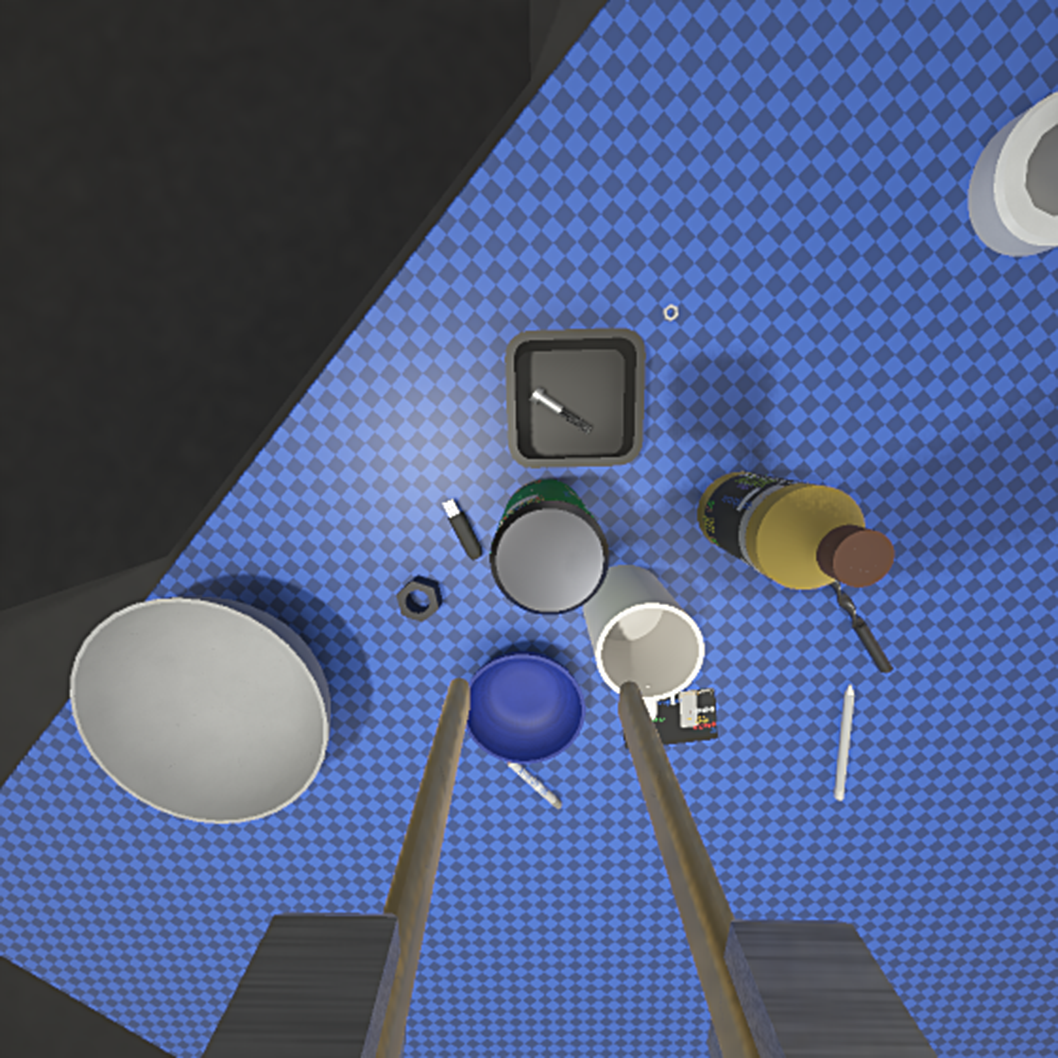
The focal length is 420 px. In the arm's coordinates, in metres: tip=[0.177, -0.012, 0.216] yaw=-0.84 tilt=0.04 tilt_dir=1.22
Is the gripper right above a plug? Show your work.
Plug: at (463, 531)
Going straight down, the gripper lands at: (539, 563)
Gap right in the image: about -0.060 m
Gap up in the image: about -0.010 m, after correcting for the viewing angle (in raw pixels, the point is above the landing spot)
Image right, in the arm's axes = (cos(yaw), sin(yaw)) = (cos(-0.84), sin(-0.84)) = (0.667, -0.745)
Image up, in the arm's axes = (-sin(yaw), cos(yaw)) = (0.745, 0.667)
Move = gap right * image right + gap up * image up = -0.060 * (0.667, -0.745) + (-0.010) * (0.745, 0.667) = (-0.047, 0.038) m
Target = tip + move = (0.177, -0.012) + (-0.047, 0.038) = (0.130, 0.026) m
Distance to move = sqrt((-0.047)^2 + 0.038^2) = 0.060 m
Lined up (within 0.02 m)? 0.060 >= 0.02, so no
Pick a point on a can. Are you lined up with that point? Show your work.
Can: at (548, 550)
Going straight down, the gripper lands at: (539, 563)
Gap right in the image: about 0.004 m
Gap up in the image: about 0.007 m
Image right, in the arm's axes = (cos(yaw), sin(yaw)) = (cos(-0.84), sin(-0.84)) = (0.667, -0.745)
Image up, in the arm's axes = (-sin(yaw), cos(yaw)) = (0.745, 0.667)
Move = gap right * image right + gap up * image up = 0.004 * (0.667, -0.745) + 0.007 * (0.745, 0.667) = (0.008, 0.002) m
Target = tip + move = (0.177, -0.012) + (0.008, 0.002) = (0.185, -0.010) m
Distance to move = sqrt(0.008^2 + 0.002^2) = 0.008 m
Lined up (within 0.02 m)? 0.008 < 0.02, so yes
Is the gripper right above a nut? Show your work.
Nut: at (414, 607)
Going straight down, the gripper lands at: (539, 563)
Gap right in the image: about -0.103 m
Gap up in the image: about -0.079 m
Image right, in the arm's axes = (cos(yaw), sin(yaw)) = (cos(-0.84), sin(-0.84)) = (0.667, -0.745)
Image up, in the arm's axes = (-sin(yaw), cos(yaw)) = (0.745, 0.667)
Move = gap right * image right + gap up * image up = -0.103 * (0.667, -0.745) + (-0.079) * (0.745, 0.667) = (-0.128, 0.024) m
Target = tip + move = (0.177, -0.012) + (-0.128, 0.024) = (0.049, 0.012) m
Distance to move = sqrt((-0.128)^2 + 0.024^2) = 0.130 m
Lined up (within 0.02 m)? 0.130 >= 0.02, so no
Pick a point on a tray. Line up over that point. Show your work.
Tray: at (584, 390)
Going straight down, the gripper lands at: (539, 563)
Gap right in the image: about 0.031 m
Gap up in the image: about 0.102 m
Image right, in the arm's axes = (cos(yaw), sin(yaw)) = (cos(-0.84), sin(-0.84)) = (0.667, -0.745)
Image up, in the arm's axes = (-sin(yaw), cos(yaw)) = (0.745, 0.667)
Move = gap right * image right + gap up * image up = 0.031 * (0.667, -0.745) + 0.102 * (0.745, 0.667) = (0.097, 0.045) m
Target = tip + move = (0.177, -0.012) + (0.097, 0.045) = (0.274, 0.033) m
Distance to move = sqrt(0.097^2 + 0.045^2) = 0.107 m
Already lined up (within 0.02 m)? 0.107 >= 0.02, so no
